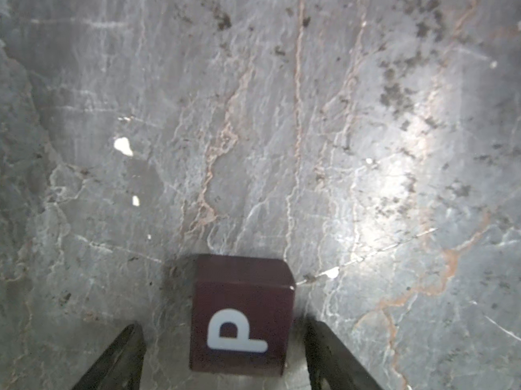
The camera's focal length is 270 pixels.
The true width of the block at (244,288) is three centimetres.
